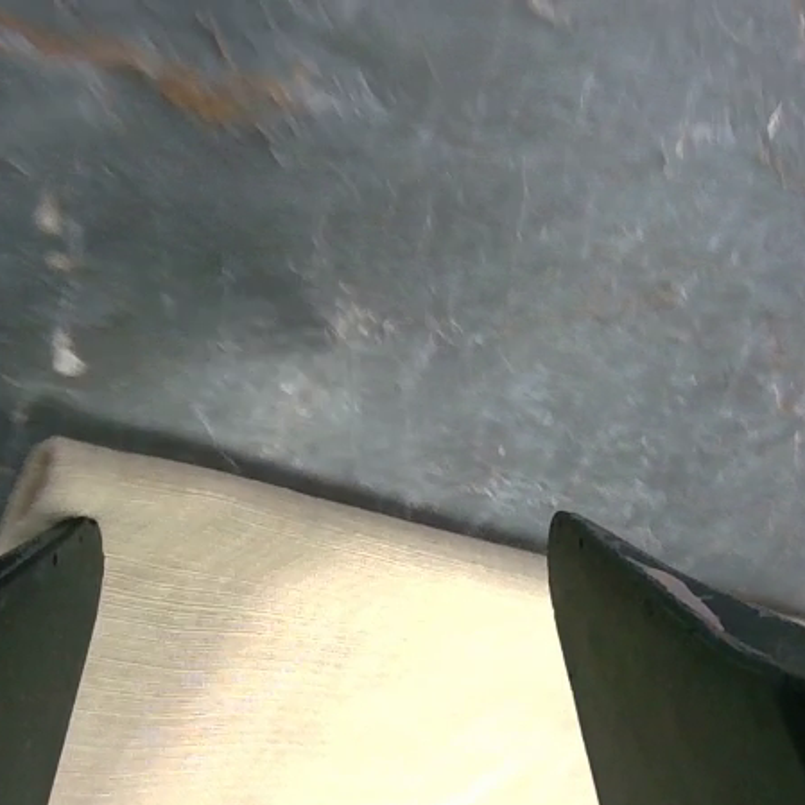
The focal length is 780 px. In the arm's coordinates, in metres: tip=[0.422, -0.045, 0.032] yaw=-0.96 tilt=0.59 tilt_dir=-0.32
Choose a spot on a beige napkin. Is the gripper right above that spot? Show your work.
Beige napkin: pixel (325, 709)
Where the gripper would land: (266, 468)
Error right in the image ≈ 0.016 m
Error up in the image ≈ -0.089 m
Image right, in the arm's axes = (cos(yaw), sin(yaw)) = (cos(-0.96), sin(-0.96)) = (0.574, -0.819)
Image up, in the arm's axes = (-sin(yaw), cos(yaw)) = (0.819, 0.574)
Move = error right × image right + error up × image up = 0.016 × (0.574, -0.819) + (-0.089) × (0.819, 0.574) = (-0.064, -0.064) m
Goal = tip + move = (0.422, -0.045) + (-0.064, -0.064) = (0.358, -0.109) m
Length of the move = √((-0.064)² + (-0.064)²) = 0.091 m
Lined up (within 0.02 m)? 0.091 ≥ 0.02, so no
